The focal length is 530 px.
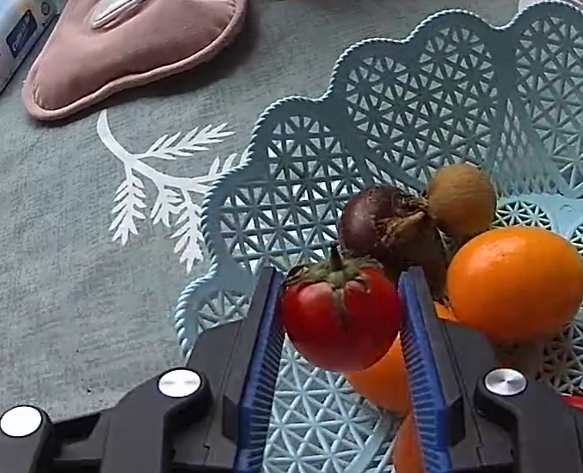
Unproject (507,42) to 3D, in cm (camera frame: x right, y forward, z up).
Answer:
(8.9, 19.3, 7.8)

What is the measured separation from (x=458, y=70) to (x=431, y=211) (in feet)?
0.209

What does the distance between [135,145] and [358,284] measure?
0.210 metres

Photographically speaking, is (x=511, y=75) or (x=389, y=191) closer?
(x=389, y=191)

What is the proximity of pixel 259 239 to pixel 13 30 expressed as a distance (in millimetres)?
350

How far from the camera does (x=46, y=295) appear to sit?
0.239 m

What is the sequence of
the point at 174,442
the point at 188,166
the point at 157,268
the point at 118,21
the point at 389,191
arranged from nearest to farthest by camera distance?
the point at 174,442 → the point at 389,191 → the point at 157,268 → the point at 188,166 → the point at 118,21

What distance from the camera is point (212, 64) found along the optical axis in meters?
0.305

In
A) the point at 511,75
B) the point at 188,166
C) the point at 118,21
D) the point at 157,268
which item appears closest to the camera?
the point at 511,75

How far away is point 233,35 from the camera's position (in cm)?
29.7

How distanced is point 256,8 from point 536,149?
0.732 feet

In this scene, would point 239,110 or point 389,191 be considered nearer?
point 389,191

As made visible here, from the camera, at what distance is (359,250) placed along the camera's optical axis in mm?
167

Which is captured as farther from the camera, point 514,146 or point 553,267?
point 514,146

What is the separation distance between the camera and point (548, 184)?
0.651 ft

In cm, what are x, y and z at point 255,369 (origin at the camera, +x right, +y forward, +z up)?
(-0.6, 8.9, -2.3)

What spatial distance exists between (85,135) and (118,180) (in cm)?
5.5

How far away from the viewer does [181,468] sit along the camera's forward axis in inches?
2.74

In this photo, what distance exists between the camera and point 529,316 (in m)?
0.144

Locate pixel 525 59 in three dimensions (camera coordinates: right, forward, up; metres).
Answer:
(0.097, 0.194, 0.071)

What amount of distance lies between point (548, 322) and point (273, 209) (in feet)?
0.325

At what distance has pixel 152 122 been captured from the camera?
0.290 m

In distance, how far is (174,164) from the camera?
0.266 meters
